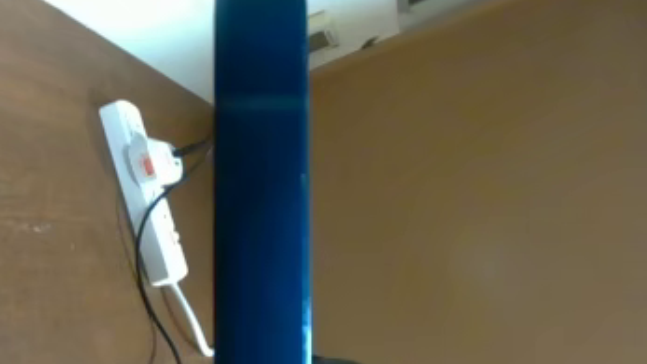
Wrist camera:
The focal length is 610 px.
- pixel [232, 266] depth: 0.067 metres
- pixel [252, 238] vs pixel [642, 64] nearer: Pixel [252, 238]
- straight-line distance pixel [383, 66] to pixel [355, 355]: 0.496 metres
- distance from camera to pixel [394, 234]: 1.029 metres
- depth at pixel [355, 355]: 1.020 metres
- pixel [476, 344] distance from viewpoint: 0.979 metres
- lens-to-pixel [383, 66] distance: 1.073 metres
